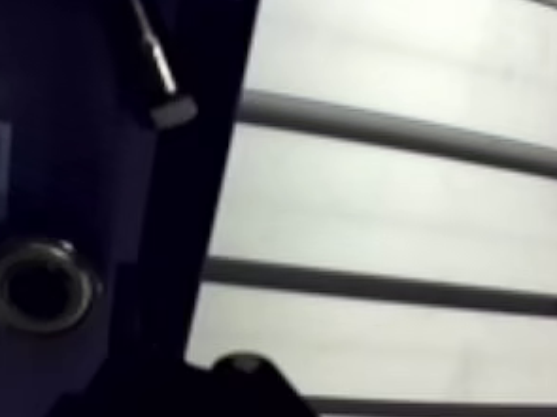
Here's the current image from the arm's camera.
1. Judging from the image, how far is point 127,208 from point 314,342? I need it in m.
0.078 m.
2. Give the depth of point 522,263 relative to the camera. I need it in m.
0.226 m.
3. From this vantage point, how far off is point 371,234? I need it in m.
0.211 m.
